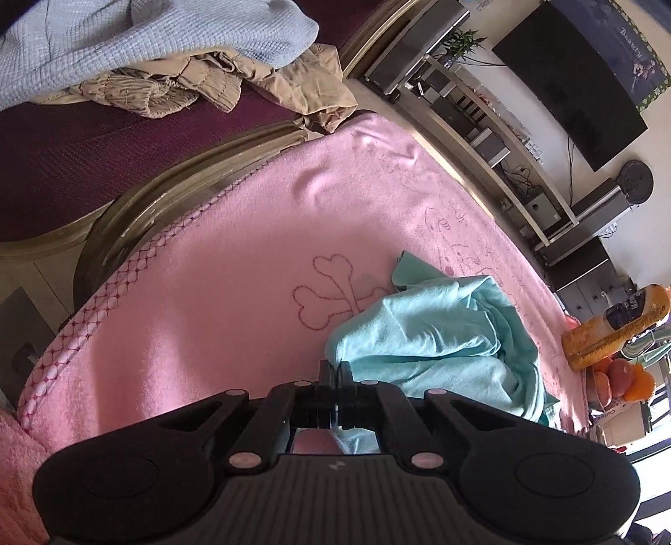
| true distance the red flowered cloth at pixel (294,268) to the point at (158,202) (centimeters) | No red flowered cloth in view. |
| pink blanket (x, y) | (218,302) |
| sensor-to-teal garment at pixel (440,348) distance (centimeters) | 21 |
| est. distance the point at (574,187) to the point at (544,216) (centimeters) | 41 |
